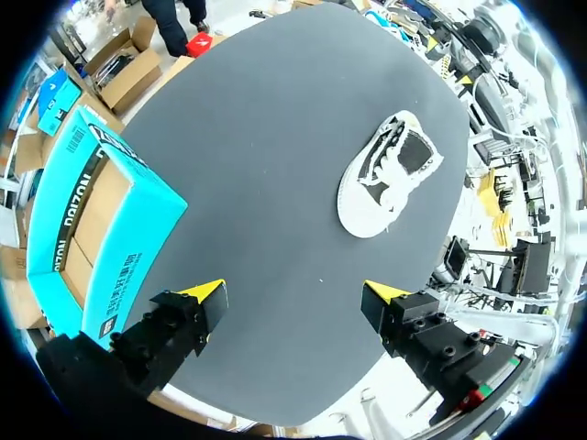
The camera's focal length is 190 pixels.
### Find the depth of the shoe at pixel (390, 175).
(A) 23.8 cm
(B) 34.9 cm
A

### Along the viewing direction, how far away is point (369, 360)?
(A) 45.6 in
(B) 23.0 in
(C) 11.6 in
C

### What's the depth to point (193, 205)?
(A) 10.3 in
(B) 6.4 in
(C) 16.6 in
A

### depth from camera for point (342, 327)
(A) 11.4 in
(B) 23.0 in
A

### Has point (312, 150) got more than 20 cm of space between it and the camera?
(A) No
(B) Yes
B

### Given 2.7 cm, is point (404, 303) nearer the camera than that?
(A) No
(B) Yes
A

